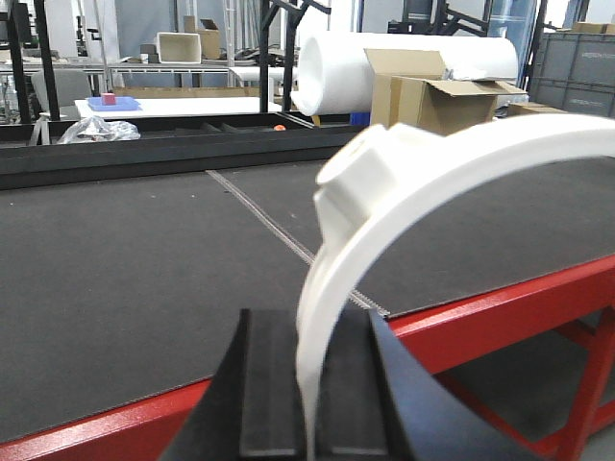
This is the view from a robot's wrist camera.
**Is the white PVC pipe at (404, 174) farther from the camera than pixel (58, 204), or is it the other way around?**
pixel (58, 204)

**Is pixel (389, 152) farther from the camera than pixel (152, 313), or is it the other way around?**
pixel (152, 313)

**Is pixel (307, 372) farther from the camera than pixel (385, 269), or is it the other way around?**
pixel (385, 269)

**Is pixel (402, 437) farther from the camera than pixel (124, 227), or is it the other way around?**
pixel (124, 227)

